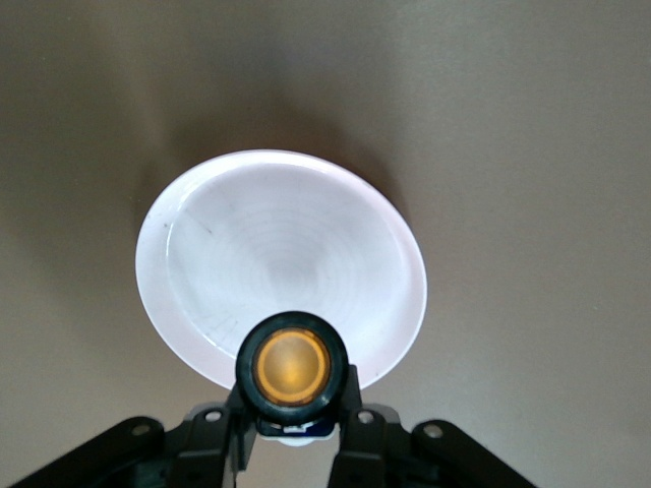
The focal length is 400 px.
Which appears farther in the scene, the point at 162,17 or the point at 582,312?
the point at 582,312

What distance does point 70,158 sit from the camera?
23.8 cm

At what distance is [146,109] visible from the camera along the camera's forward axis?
0.221 metres

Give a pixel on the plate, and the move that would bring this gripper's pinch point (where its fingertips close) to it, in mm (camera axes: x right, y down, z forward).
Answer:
(276, 255), offset (-22, -53, 86)

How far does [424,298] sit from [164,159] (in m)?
0.177

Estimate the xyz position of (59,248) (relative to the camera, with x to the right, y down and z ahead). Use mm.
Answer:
(-183, 2, 266)

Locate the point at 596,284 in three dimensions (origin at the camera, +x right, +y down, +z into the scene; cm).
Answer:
(16.9, 2.4, 24.5)

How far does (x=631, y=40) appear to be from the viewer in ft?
0.618

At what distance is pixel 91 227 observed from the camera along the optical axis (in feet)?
0.845

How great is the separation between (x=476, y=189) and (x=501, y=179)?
1.5 centimetres

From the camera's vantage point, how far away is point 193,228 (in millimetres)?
243

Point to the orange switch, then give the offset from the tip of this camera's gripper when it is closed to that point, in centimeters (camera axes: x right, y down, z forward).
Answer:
[292,369], offset (-0.1, -1.9, -3.4)

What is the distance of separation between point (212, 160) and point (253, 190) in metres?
0.029

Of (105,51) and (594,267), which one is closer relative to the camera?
(105,51)

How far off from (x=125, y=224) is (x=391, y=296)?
178mm

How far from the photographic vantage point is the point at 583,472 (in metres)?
0.318

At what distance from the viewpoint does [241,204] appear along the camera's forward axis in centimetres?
23.5

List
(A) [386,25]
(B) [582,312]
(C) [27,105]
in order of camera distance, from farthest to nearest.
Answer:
(B) [582,312] > (C) [27,105] > (A) [386,25]

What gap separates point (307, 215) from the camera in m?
0.236
